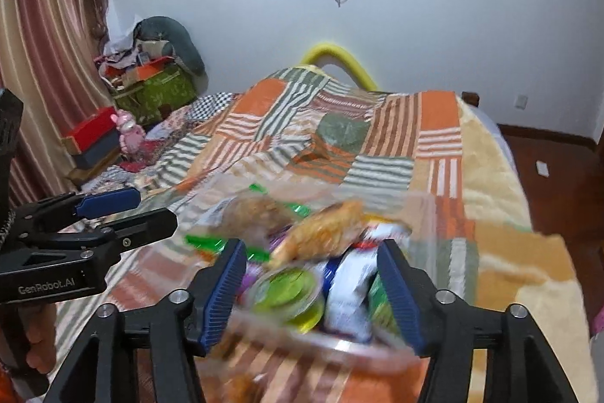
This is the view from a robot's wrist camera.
**Question:** Point to a pastry bag.
**Answer:** <326, 226>

**Question:** Please tell me the depth of the pink toy as seen from the camera. Use cm.
**Answer:** 95.3 cm

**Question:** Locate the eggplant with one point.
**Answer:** not in the image

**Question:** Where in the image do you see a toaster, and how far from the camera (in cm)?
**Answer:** not in view

